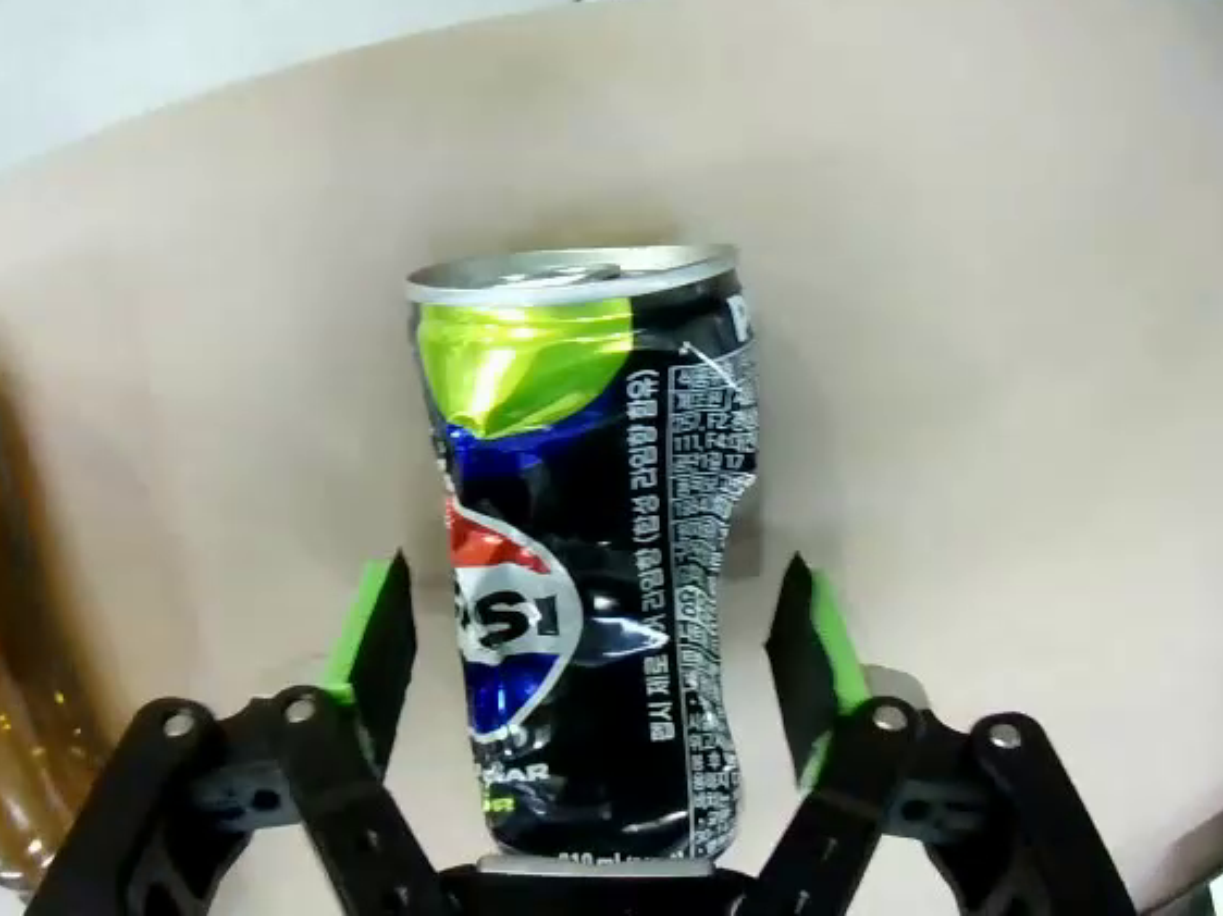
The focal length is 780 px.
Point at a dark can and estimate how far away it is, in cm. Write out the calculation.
Position in the image: (588, 527)
Opposite edges: (454, 567), (725, 549)
Size in the image = √((725 − 454)² + (567 − 549)²) = 272 px
Real size ≈ 4.0 cm
Distance = focal length × real size / size in the image = 780 × 4.0 / 272 = 11.5 cm
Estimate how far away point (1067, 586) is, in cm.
17.1
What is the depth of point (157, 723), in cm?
9.4
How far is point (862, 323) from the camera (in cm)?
15.1
